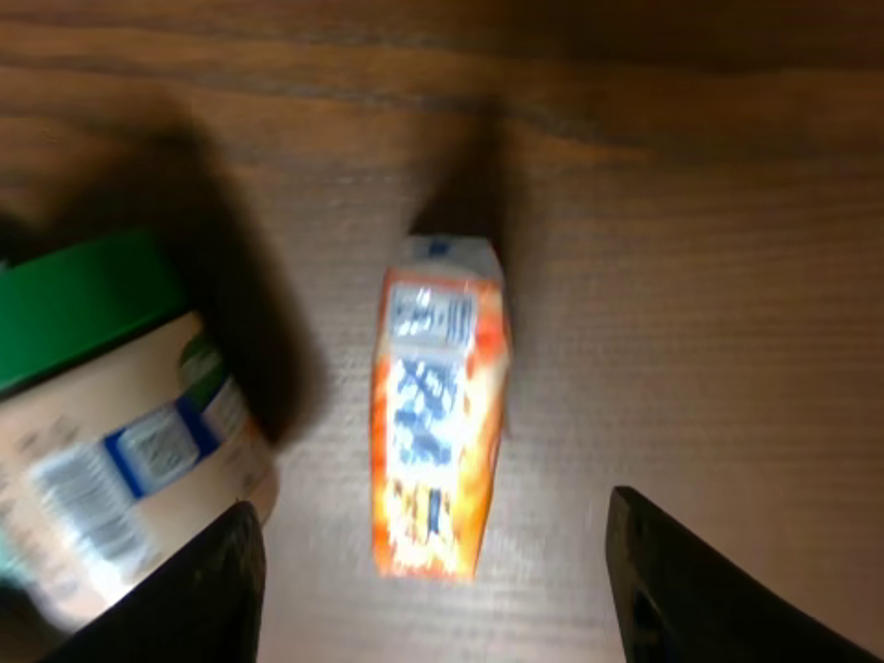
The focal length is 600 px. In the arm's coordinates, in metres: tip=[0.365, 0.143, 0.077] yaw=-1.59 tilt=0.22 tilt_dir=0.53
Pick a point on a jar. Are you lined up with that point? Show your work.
Jar: at (61, 367)
Spot straight below the gripper: (441, 452)
Error right in the image ≈ -0.082 m
Error up in the image ≈ 0.017 m
Image right, in the arm's axes = (cos(yaw), sin(yaw)) = (cos(-1.59), sin(-1.59)) = (-0.019, -1.000)
Image up, in the arm's axes = (-sin(yaw), cos(yaw)) = (1.000, -0.019)
Move = error right * image right + error up * image up = -0.082 * (-0.019, -1.000) + 0.017 * (1.000, -0.019) = (0.019, 0.082) m
Goal = tip + move = (0.365, 0.143) + (0.019, 0.082) = (0.384, 0.225) m
Distance to move = sqrt(0.019^2 + 0.082^2) = 0.084 m
Lined up (within 0.02 m)? 0.084 >= 0.02, so no
